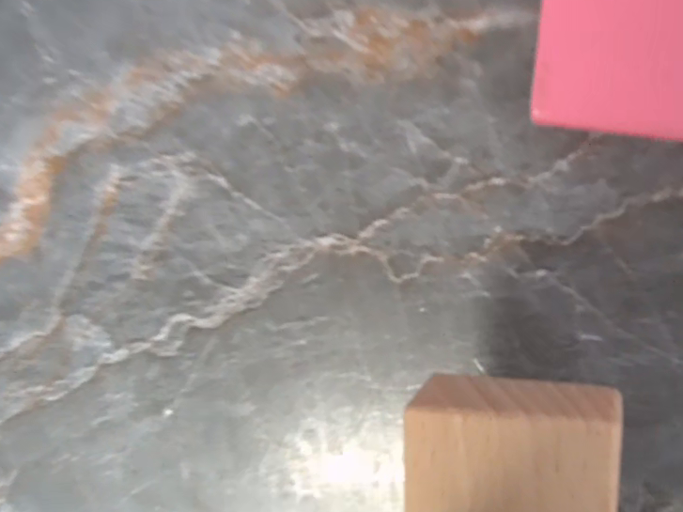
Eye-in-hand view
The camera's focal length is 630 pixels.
<question>Measure the tan block at pixel (x=509, y=503) to the point at (x=42, y=195), straight line.</question>
<answer>10.4cm</answer>
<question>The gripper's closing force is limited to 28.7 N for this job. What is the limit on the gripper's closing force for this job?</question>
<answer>28.7 N</answer>
<question>Quick one: depth of the tan block at pixel (x=509, y=503)?</question>
<answer>7.8cm</answer>
<question>Which has more distance from the camera: the point at (x=7, y=132) or the point at (x=541, y=271)?</question>
<answer>the point at (x=7, y=132)</answer>
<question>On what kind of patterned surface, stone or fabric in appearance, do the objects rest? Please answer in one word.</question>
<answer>Stone</answer>
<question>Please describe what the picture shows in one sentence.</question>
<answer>The picture shows a light wooden block and part of a pink object on a grey, stone-like surface with white and orange veins.</answer>
<question>Need the farther of the point at (x=229, y=254) and the point at (x=450, y=424) from the camera.</question>
<answer>the point at (x=229, y=254)</answer>
